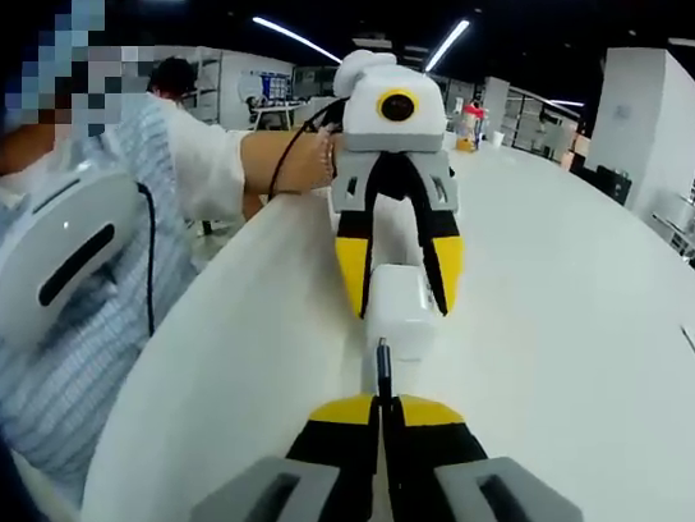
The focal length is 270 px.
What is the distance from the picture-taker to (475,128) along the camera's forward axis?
2.538 feet

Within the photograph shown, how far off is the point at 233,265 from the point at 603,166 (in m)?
3.157

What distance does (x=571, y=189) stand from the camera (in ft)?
2.216

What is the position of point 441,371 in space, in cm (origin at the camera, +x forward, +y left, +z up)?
(14.3, -5.4, -6.5)

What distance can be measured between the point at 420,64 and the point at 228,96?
4.300 meters

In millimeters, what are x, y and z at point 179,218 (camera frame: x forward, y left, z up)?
(258, 189, 50)

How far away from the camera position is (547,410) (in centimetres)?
11.0

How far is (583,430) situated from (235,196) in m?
0.437

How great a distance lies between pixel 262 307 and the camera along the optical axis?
0.609 ft

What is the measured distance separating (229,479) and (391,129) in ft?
0.776

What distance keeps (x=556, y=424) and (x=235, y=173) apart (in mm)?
418

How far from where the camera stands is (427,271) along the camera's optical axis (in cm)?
17.1

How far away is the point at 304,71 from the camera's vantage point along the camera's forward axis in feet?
18.138

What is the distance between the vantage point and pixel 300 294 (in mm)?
198

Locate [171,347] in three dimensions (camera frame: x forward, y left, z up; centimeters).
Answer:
(14.9, 12.2, -5.5)

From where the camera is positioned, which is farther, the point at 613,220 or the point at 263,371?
the point at 613,220

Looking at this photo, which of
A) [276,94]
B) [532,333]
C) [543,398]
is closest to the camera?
[543,398]

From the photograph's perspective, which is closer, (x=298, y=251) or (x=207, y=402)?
(x=207, y=402)

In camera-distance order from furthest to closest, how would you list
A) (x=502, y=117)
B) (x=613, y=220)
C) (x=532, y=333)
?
1. (x=502, y=117)
2. (x=613, y=220)
3. (x=532, y=333)

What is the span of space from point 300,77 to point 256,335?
286.32 inches

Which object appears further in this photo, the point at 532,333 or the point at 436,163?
the point at 436,163

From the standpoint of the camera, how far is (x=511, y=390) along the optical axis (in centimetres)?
12.6

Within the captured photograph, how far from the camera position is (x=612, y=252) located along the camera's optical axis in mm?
301
